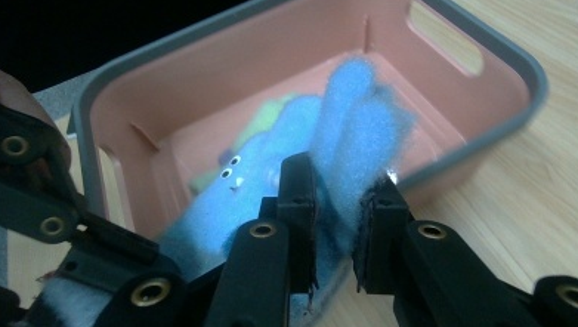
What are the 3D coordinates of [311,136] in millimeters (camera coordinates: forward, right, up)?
(102, 7, 8)

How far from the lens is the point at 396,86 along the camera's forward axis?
295mm

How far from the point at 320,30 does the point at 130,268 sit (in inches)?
10.15

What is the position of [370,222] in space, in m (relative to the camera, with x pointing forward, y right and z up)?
(0.076, 0.019, -0.014)

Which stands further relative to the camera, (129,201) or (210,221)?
(129,201)

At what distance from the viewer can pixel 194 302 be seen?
2.37 inches

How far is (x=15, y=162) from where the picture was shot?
0.259 ft

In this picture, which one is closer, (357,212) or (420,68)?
(357,212)

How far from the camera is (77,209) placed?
90mm

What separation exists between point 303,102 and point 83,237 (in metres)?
0.080

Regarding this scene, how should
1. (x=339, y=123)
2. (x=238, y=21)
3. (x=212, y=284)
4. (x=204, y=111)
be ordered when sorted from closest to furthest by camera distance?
1. (x=212, y=284)
2. (x=339, y=123)
3. (x=238, y=21)
4. (x=204, y=111)

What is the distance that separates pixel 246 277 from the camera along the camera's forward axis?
0.186 feet

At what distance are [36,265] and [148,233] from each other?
0.385 ft

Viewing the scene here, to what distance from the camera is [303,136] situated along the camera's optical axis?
0.341 feet

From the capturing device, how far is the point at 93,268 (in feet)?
0.301

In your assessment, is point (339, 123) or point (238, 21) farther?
point (238, 21)

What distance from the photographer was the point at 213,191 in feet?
0.379

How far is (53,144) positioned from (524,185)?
0.280m

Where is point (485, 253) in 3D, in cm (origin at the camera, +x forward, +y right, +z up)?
(21.4, 13.4, -6.2)

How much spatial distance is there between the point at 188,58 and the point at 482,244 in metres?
0.260

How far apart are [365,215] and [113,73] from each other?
0.235 meters

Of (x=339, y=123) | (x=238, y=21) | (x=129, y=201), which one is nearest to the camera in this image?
(x=339, y=123)

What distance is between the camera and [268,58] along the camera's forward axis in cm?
29.1
